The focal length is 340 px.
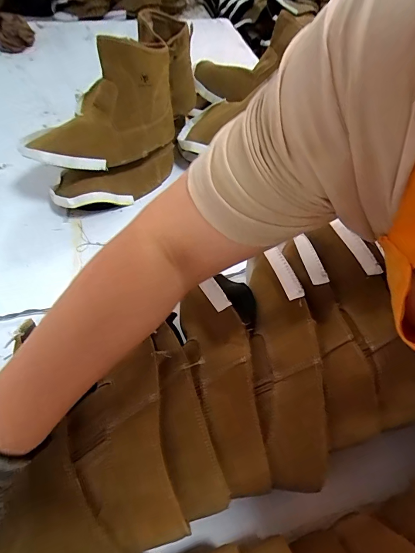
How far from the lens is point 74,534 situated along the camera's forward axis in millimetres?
270

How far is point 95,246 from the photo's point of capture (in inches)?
23.33

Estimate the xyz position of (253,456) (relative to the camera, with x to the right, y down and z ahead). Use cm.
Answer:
(4.1, 16.1, 30.4)

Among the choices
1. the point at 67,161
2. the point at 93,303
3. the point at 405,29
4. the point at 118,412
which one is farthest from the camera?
the point at 67,161

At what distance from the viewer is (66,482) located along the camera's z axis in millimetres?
278

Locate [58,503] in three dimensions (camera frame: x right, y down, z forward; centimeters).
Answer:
(-11.9, 18.2, 27.2)

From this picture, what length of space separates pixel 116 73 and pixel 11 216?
30.6cm

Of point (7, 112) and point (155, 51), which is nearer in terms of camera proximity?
point (155, 51)

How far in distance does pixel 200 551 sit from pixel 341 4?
46.2 cm

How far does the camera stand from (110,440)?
295 millimetres

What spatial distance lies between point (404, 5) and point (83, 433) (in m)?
0.367

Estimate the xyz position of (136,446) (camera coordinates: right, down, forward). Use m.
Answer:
(-0.060, 0.144, 0.288)

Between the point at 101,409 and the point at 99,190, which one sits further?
the point at 99,190

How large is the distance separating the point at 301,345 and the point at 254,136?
219 millimetres

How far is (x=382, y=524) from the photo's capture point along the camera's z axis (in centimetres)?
29.7

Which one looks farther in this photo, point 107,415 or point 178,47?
point 178,47

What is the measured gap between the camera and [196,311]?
1.291 feet

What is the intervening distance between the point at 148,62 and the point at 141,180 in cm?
19.9

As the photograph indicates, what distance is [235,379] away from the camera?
1.056 feet

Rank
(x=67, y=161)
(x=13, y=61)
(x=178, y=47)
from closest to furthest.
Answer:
1. (x=67, y=161)
2. (x=178, y=47)
3. (x=13, y=61)

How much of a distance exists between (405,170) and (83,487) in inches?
13.02

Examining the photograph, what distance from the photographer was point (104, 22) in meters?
1.220

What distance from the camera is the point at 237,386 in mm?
318
